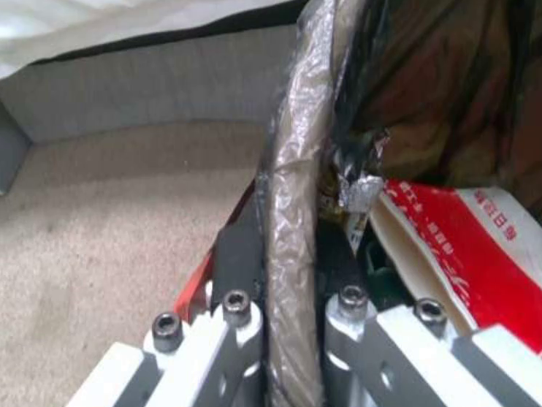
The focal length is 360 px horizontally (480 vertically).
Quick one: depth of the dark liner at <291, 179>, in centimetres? 10.9 centimetres
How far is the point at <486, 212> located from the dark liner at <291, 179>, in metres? 0.197 metres
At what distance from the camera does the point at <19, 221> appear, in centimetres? 54.8 centimetres
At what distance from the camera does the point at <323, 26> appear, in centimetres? 11.8 centimetres
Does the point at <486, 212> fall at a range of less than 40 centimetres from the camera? yes
